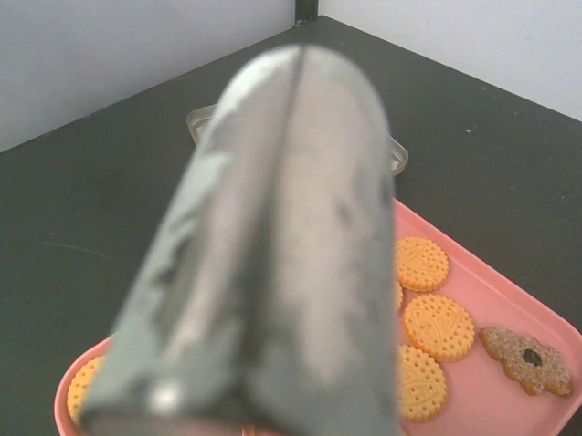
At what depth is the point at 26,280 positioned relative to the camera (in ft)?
1.024

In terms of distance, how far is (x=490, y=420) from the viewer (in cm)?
24.9

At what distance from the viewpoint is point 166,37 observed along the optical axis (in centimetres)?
55.8

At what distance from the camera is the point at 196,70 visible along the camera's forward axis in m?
0.542

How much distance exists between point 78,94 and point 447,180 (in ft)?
1.557

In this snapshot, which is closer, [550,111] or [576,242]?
[576,242]

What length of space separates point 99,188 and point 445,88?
0.423 metres

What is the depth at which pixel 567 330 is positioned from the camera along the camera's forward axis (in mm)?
281

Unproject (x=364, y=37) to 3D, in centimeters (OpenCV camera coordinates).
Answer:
(10.9, -27.2, 60.5)

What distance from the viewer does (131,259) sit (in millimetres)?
328

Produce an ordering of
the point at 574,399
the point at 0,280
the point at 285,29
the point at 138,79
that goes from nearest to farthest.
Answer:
the point at 574,399
the point at 0,280
the point at 138,79
the point at 285,29

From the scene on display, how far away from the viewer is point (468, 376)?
26.6 cm

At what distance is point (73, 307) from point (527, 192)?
41.0 cm

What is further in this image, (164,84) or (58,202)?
(164,84)

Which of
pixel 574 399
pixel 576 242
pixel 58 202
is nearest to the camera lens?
pixel 574 399

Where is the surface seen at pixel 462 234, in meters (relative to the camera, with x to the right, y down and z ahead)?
(0.146, 0.014, 0.349)

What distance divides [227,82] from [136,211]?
9.52 inches

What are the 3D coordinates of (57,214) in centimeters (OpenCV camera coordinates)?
(-22.4, -0.3, 36.2)

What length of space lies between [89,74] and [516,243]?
0.534 meters

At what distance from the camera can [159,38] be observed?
55.2 centimetres

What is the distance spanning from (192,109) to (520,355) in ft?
1.346

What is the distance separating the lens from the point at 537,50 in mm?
477

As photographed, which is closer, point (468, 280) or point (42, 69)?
point (468, 280)
